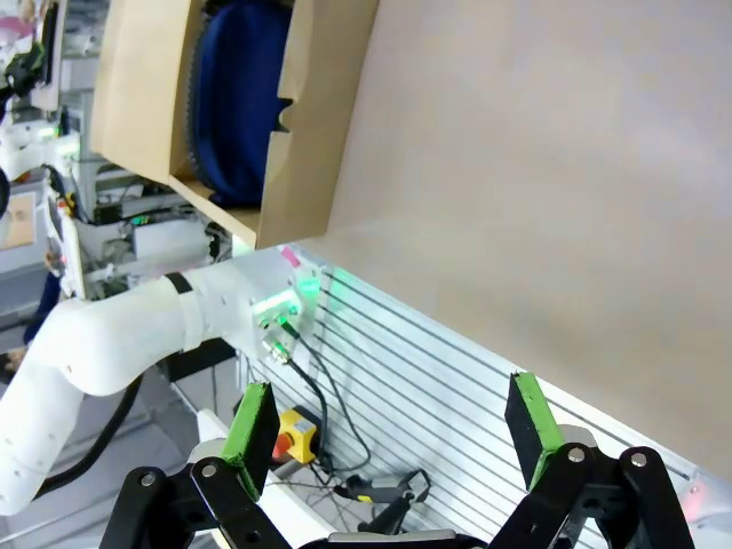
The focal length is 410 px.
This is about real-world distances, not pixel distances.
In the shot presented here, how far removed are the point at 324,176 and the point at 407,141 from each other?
0.085 meters

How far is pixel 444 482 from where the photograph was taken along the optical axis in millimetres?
581

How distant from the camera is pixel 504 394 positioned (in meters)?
0.483

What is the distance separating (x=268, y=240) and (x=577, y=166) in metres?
0.255

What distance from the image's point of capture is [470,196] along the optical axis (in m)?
0.304

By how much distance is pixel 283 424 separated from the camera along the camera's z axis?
737 millimetres

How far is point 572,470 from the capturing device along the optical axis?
87 mm

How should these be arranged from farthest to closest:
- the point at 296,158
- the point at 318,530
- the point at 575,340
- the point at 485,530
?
1. the point at 318,530
2. the point at 485,530
3. the point at 296,158
4. the point at 575,340

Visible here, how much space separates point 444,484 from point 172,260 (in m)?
2.076

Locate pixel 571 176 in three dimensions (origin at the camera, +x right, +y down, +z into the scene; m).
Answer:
(0.138, -0.072, 0.251)

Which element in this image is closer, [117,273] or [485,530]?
[485,530]

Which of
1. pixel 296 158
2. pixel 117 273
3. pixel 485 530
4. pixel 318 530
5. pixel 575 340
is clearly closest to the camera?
pixel 575 340

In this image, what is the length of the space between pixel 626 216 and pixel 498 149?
0.103 m

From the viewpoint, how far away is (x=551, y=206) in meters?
0.266

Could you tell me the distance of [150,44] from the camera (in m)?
0.387

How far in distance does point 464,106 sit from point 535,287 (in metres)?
0.144

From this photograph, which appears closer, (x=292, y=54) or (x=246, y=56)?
(x=292, y=54)

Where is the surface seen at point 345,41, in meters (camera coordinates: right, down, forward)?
(-0.016, -0.201, 0.305)

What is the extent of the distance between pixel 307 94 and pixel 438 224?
14.8 centimetres

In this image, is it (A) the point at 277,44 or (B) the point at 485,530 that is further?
(B) the point at 485,530

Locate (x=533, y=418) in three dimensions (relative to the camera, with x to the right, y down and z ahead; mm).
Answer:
(50, 40, 112)

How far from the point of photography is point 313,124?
325 mm

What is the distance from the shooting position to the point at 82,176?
1621 millimetres
